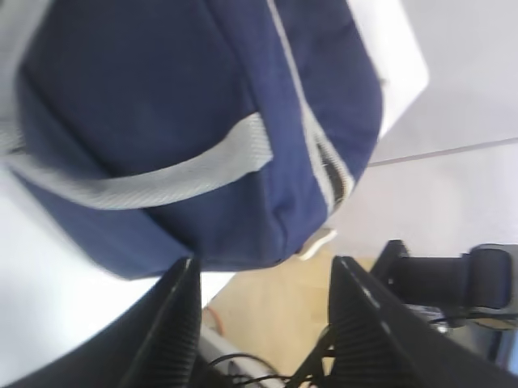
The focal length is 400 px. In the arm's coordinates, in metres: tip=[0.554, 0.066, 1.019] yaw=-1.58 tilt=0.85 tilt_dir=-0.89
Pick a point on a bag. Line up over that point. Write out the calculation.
Bag: at (207, 128)
Going straight down, the gripper lands at: (55, 252)
Offset right in the image ~ 0.009 m
Offset up in the image ~ 0.060 m
Image right, in the arm's axes = (cos(yaw), sin(yaw)) = (cos(-1.58), sin(-1.58)) = (-0.009, -1.000)
Image up, in the arm's axes = (-sin(yaw), cos(yaw)) = (1.000, -0.009)
Move = offset right * image right + offset up * image up = 0.009 * (-0.009, -1.000) + 0.060 * (1.000, -0.009) = (0.060, -0.010) m
Goal = tip + move = (0.554, 0.066) + (0.060, -0.010) = (0.614, 0.056) m
Distance to move = sqrt(0.060**2 + (-0.010)**2) = 0.061 m
Lined up before the move (within 0.02 m)? 0.061 >= 0.02, so no
